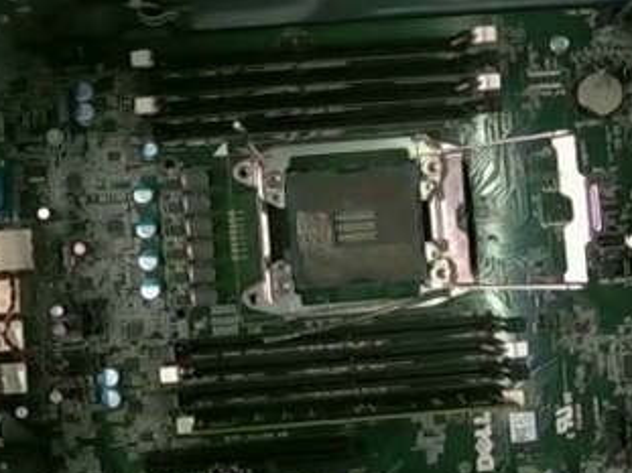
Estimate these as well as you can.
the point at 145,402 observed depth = 14 in.
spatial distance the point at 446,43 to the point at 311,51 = 2 in.
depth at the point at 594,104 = 15 in.
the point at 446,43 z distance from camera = 14 in.
